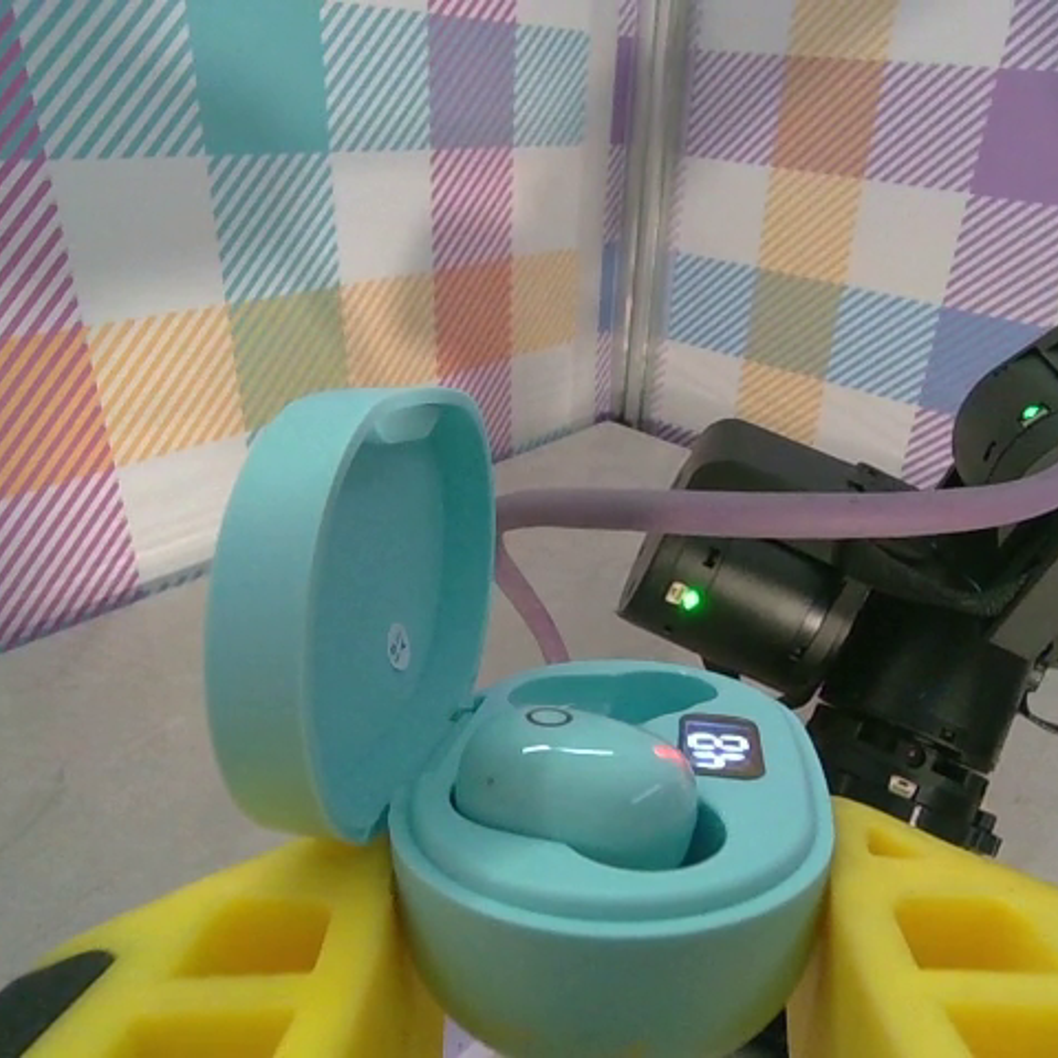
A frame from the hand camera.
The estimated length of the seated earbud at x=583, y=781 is 20 millimetres.
